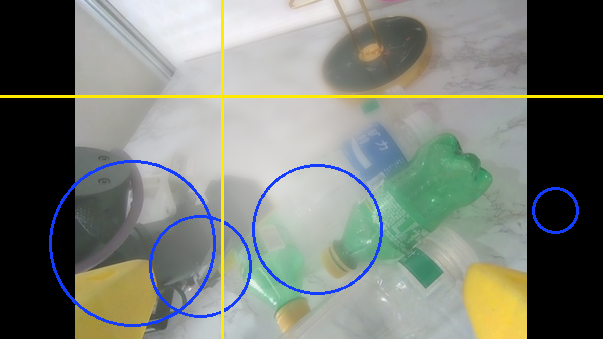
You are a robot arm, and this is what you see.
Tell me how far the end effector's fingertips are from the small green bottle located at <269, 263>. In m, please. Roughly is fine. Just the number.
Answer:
0.20
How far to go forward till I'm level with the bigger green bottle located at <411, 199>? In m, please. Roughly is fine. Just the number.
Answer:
0.14
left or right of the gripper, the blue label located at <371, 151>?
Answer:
right
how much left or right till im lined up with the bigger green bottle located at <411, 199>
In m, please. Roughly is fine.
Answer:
right: 0.08
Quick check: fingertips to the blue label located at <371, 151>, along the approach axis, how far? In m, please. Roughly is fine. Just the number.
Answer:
0.20
